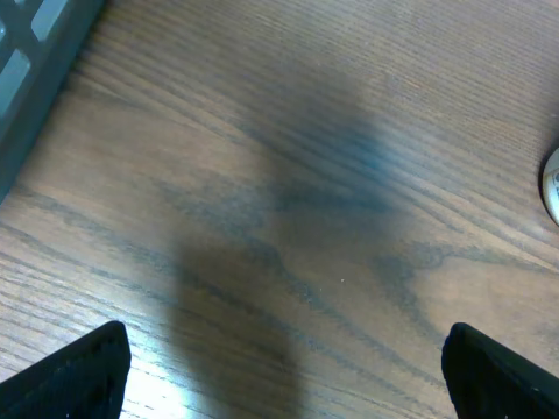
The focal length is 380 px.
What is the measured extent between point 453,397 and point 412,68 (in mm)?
193

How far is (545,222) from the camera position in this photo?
220 millimetres

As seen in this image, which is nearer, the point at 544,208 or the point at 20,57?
the point at 20,57

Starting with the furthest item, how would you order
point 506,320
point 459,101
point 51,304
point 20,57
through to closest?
point 459,101, point 506,320, point 51,304, point 20,57

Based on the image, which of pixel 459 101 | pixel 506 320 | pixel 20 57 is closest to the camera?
pixel 20 57

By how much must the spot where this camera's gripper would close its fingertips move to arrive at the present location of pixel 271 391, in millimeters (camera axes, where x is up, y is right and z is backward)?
(-53, -4, -85)

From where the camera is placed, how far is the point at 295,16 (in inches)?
8.75

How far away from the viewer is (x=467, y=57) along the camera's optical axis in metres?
0.235

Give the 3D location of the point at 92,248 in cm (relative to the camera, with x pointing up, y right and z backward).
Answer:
(-1.9, -8.9, -18.1)

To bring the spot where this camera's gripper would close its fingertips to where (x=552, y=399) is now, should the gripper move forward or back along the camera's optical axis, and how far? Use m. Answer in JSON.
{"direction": "back", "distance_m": 0.036}

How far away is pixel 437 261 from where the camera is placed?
0.206 meters

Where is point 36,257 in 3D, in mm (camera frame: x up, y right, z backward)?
(-23, -114, -177)

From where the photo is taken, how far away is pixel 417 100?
22.3 centimetres

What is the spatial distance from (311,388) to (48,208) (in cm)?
15.4

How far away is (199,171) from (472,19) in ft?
0.659

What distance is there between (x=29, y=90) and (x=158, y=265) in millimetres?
96

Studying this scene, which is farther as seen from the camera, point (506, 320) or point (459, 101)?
point (459, 101)

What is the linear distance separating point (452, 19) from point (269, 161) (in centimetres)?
15.5

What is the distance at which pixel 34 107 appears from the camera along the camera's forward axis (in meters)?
0.178

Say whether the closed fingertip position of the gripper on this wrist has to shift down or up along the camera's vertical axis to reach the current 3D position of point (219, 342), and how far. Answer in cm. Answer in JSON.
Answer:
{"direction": "down", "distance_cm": 3.0}

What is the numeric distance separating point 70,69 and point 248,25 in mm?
99

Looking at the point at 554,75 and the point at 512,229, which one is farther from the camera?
the point at 554,75

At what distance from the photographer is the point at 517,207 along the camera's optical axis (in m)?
0.220

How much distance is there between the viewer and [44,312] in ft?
0.567

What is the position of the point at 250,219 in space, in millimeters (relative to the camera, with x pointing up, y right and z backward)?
(-5, -15, -195)

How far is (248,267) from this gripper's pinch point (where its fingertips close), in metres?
0.096

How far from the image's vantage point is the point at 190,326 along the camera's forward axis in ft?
0.593
